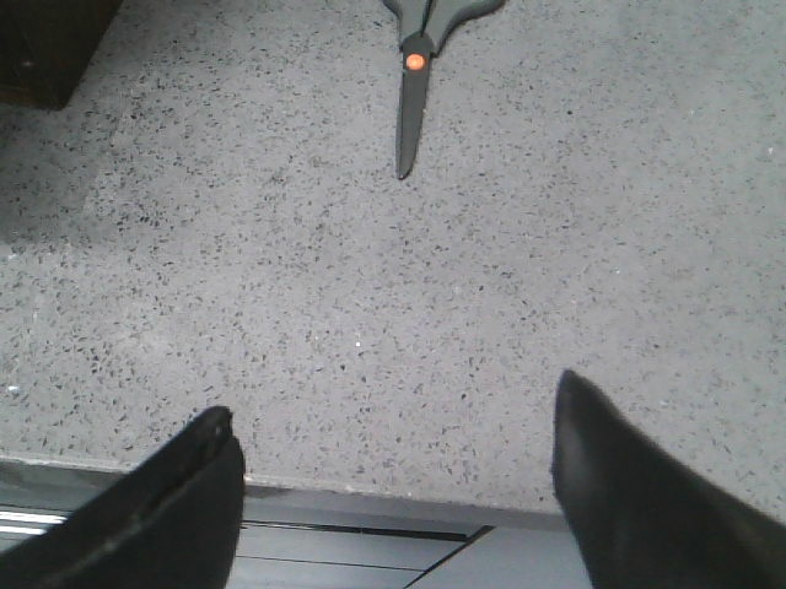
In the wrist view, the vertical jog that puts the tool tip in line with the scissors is 0.088 m up.
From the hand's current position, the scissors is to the right.
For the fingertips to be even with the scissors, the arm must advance 0.295 m.
